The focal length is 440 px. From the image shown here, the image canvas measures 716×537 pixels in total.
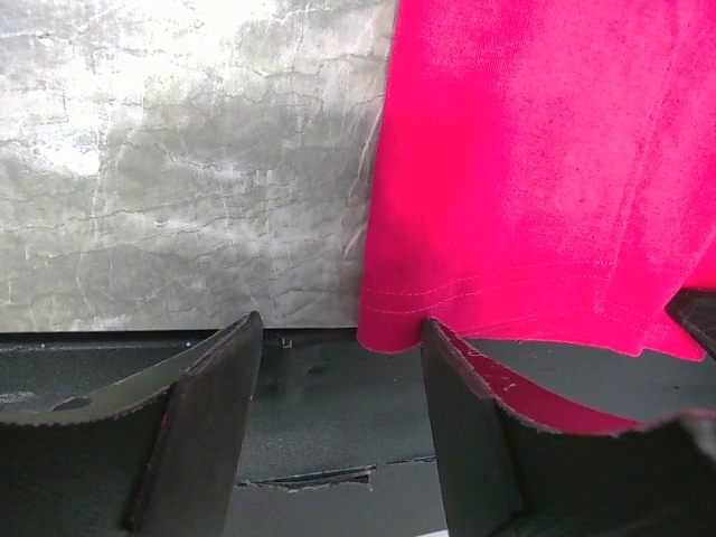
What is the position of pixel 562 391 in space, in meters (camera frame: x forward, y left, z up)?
(0.217, -0.103, -0.060)

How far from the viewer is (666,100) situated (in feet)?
0.513

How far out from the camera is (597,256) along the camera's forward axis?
17.0cm

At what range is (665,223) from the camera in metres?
0.178

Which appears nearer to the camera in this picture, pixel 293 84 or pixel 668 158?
pixel 293 84

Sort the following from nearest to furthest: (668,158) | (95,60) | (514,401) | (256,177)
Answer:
1. (514,401)
2. (95,60)
3. (256,177)
4. (668,158)

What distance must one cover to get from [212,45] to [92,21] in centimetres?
2.7

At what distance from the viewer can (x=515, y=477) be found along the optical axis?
0.197 feet

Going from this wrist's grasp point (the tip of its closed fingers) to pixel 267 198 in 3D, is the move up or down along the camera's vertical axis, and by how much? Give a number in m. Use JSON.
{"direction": "up", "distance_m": 0.040}

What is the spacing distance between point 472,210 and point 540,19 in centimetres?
6.1

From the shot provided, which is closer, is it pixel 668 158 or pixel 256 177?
pixel 256 177

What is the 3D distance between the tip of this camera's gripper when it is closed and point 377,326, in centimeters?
1.5

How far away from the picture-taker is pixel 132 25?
10.7 centimetres

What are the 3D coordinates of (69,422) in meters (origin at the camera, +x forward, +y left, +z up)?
(0.052, 0.035, -0.018)

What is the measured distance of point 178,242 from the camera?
132 millimetres

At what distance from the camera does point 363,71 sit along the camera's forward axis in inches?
5.06

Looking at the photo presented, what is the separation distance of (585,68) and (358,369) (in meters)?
0.133

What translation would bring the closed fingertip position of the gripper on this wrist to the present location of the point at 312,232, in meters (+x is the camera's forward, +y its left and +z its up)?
(-0.005, 0.008, 0.031)

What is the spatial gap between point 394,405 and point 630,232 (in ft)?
0.388

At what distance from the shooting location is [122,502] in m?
0.066

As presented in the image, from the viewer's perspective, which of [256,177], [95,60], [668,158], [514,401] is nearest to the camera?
[514,401]

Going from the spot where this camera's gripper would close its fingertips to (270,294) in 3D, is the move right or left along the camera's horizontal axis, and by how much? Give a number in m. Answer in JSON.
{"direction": "left", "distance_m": 0.023}

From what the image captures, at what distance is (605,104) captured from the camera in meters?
0.151

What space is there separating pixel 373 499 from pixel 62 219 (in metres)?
0.169

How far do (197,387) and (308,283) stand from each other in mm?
65

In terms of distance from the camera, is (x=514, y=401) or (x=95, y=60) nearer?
(x=514, y=401)

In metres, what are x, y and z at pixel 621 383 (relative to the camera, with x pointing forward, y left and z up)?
(0.231, -0.141, -0.060)
